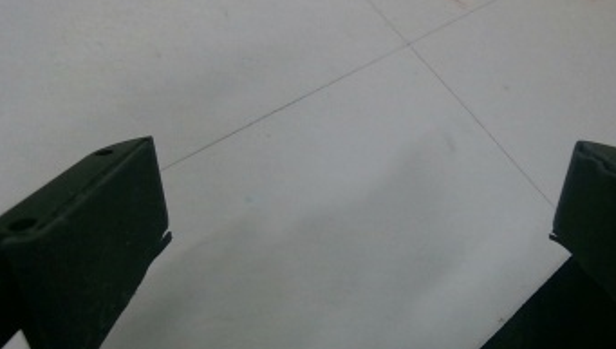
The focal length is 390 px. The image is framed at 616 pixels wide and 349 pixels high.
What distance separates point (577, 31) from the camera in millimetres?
194

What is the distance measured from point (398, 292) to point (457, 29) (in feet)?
0.418

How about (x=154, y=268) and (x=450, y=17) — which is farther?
(x=450, y=17)

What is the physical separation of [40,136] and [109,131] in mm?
20

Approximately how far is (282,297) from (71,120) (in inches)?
3.64

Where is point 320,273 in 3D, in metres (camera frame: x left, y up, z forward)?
(-0.004, -0.032, 0.126)

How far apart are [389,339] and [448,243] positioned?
0.133 feet

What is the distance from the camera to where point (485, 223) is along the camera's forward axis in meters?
0.142

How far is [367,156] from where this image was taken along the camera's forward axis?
0.147 meters

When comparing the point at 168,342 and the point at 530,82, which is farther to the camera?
the point at 530,82

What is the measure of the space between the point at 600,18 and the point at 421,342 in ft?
0.657

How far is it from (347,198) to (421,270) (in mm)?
36

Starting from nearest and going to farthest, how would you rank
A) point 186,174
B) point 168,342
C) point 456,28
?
1. point 168,342
2. point 186,174
3. point 456,28

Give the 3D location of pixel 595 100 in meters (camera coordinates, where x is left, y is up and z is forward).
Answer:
(-0.136, 0.035, 0.176)

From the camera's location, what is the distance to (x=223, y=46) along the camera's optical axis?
0.160 m

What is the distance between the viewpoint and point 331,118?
0.152m

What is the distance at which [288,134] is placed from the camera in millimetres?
147

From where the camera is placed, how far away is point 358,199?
0.139m

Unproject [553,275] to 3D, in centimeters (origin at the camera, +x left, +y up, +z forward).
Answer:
(-9.0, -3.7, 13.6)

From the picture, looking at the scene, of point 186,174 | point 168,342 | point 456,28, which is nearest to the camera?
point 168,342

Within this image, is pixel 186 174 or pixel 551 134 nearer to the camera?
pixel 186 174

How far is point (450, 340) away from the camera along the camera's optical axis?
12.2 centimetres

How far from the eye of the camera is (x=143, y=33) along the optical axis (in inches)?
6.18
